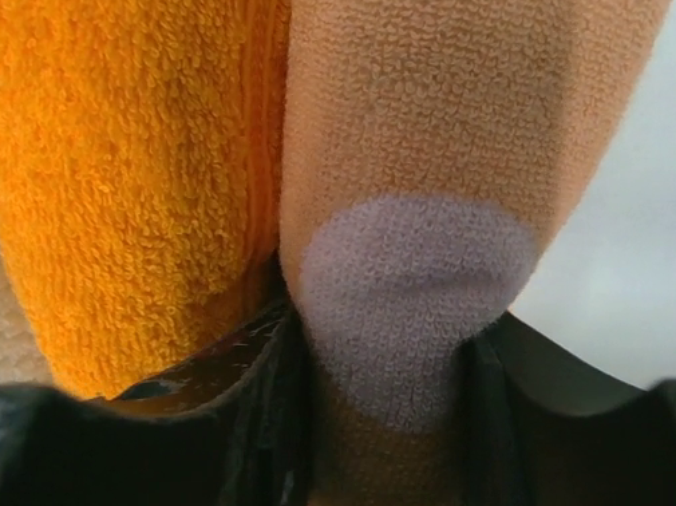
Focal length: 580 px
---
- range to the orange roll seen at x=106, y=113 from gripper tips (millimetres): 84
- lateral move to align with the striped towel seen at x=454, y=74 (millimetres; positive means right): 11
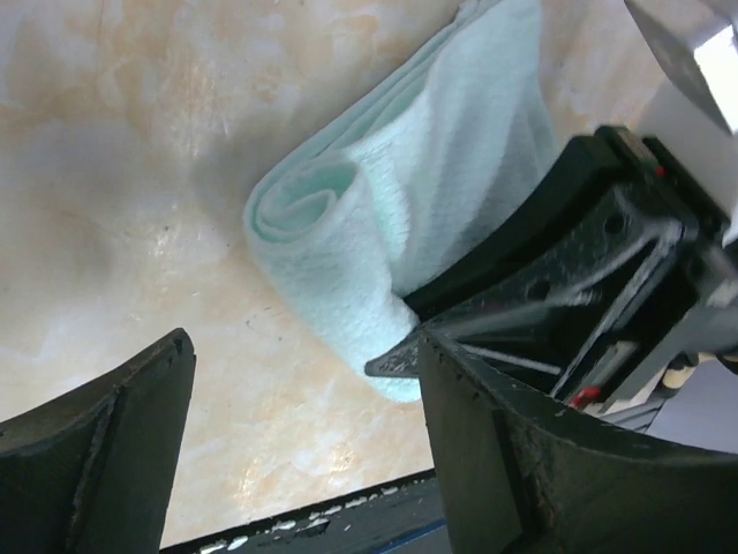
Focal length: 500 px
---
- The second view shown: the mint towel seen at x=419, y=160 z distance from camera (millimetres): 198
